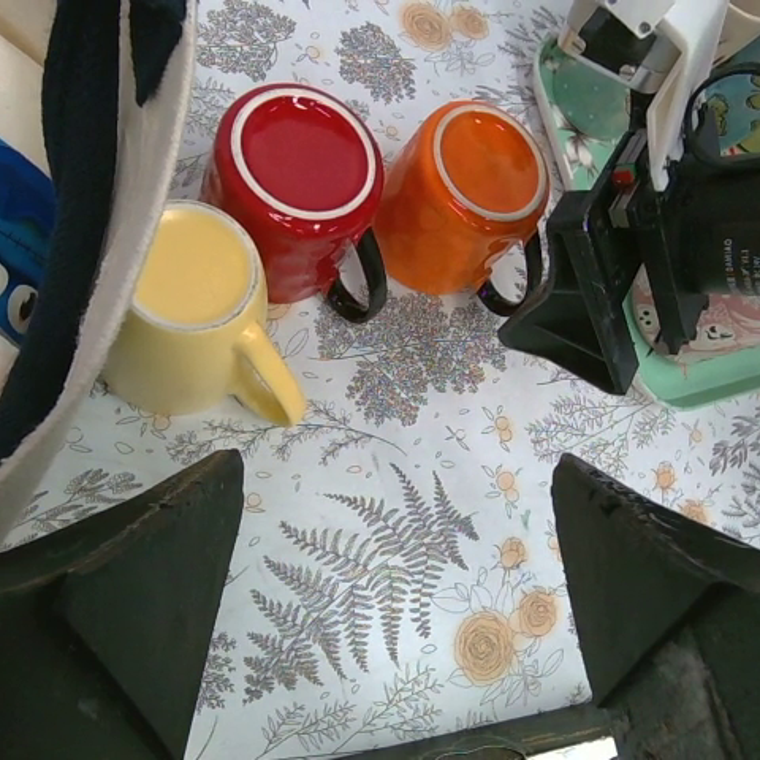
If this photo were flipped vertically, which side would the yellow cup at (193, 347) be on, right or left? left
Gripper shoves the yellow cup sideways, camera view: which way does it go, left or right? left
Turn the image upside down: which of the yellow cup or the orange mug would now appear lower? the orange mug
